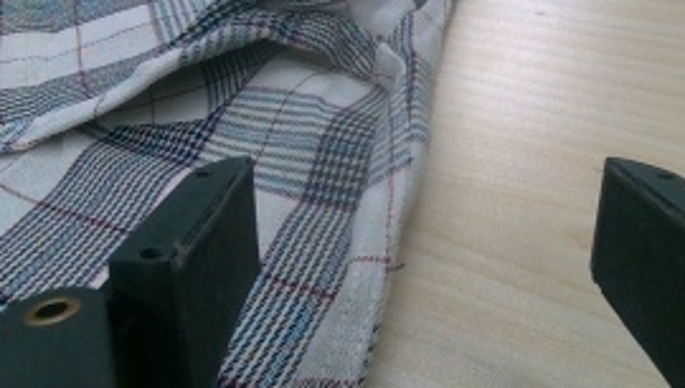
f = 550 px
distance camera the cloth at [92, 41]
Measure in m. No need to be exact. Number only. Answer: 0.21
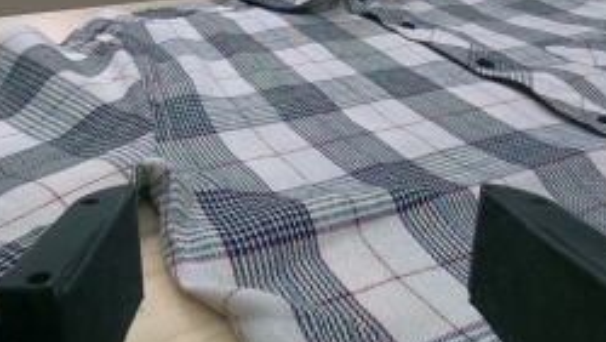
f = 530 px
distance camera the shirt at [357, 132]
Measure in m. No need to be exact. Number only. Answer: 0.27
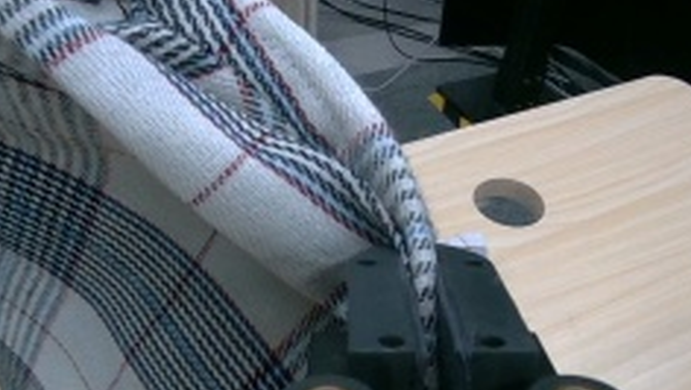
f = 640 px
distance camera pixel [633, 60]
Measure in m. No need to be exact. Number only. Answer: 1.47
